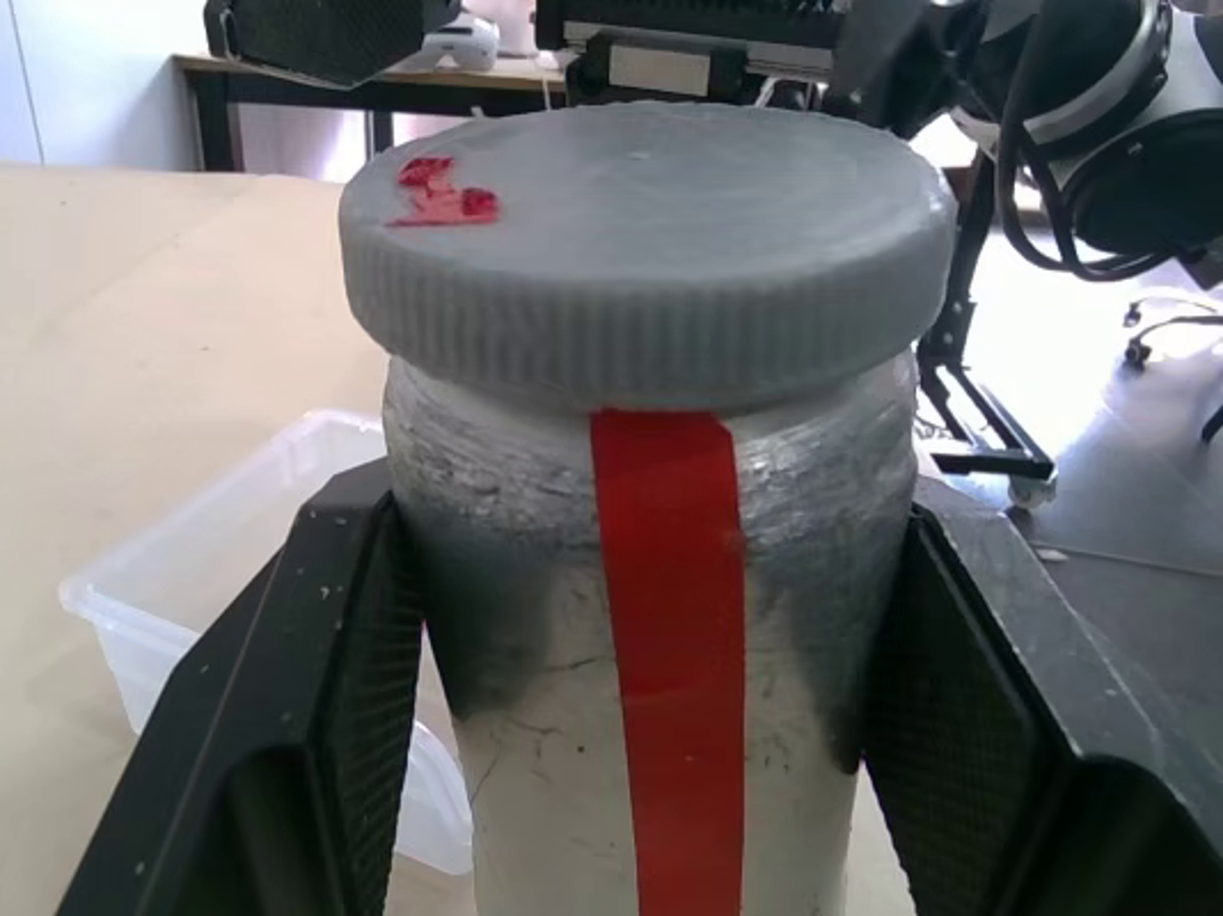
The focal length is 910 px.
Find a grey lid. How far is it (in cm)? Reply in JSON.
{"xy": [683, 255], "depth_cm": 6.1}
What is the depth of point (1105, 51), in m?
0.28
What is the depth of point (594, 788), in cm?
7.6
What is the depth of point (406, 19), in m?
0.14
